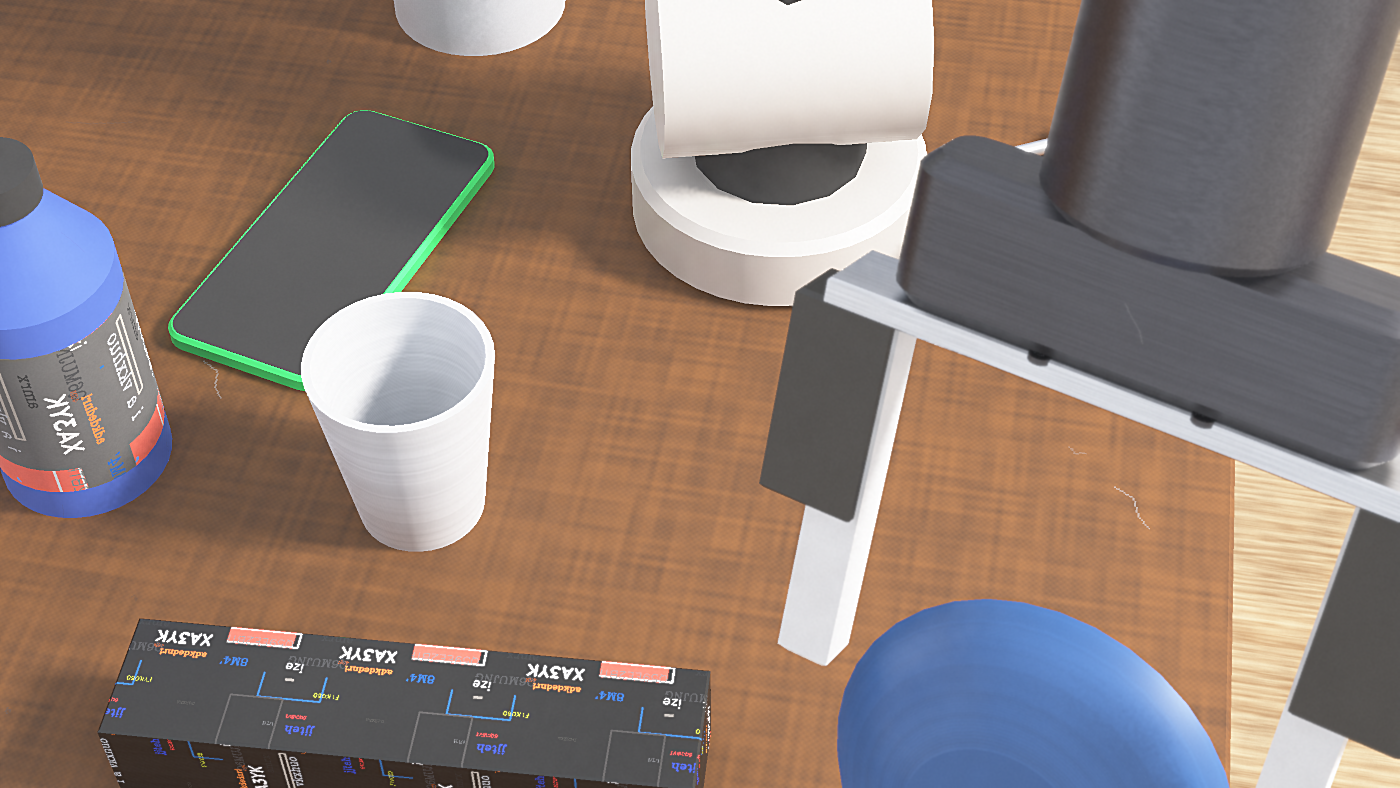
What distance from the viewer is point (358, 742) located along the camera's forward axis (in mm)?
632

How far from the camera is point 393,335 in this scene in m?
0.718

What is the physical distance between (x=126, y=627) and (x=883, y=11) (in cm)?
34.8

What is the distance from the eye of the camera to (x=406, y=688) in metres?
0.645

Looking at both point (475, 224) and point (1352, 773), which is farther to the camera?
point (1352, 773)

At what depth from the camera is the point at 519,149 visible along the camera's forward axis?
87.6 centimetres

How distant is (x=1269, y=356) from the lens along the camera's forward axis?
0.371m

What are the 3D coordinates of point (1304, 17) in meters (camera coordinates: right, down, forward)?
(0.101, -0.063, 0.336)

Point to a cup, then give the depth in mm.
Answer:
(403, 384), 732 mm

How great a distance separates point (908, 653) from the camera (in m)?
0.454

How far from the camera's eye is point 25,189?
0.654 metres

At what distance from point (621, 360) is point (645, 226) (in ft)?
0.204

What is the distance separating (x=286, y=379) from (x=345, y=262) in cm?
6.4

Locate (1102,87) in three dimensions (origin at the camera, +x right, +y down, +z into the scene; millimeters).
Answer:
(71, -54, 357)

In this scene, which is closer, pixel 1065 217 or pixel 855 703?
pixel 1065 217

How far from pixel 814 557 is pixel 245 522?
13.68 inches

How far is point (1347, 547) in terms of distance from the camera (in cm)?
38.1

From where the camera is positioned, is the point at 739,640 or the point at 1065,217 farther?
the point at 739,640
